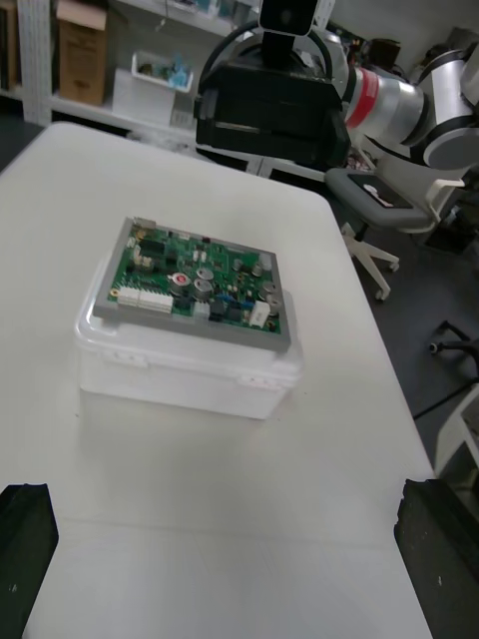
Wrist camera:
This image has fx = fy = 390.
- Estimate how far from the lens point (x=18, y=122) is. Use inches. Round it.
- I'd say 86 inches.
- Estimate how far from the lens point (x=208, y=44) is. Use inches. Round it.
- I'd say 90 inches.
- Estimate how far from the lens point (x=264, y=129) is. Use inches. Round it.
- I'd say 13 inches.
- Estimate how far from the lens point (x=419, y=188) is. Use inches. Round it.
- I'd say 76 inches.
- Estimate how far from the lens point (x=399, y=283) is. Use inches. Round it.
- I'd say 89 inches.
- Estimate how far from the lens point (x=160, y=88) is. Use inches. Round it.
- I'd say 90 inches.
